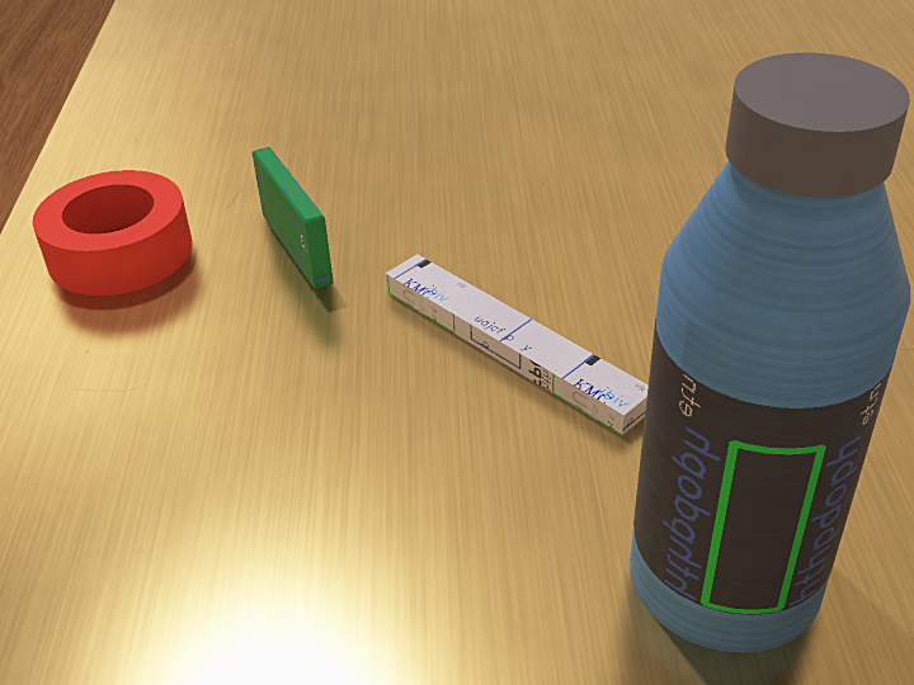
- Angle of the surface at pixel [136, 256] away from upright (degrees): 0 degrees
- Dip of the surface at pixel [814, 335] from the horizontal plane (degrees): 67 degrees
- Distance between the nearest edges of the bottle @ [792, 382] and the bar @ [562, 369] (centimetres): 3.0 cm
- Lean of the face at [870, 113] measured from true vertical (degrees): 90 degrees
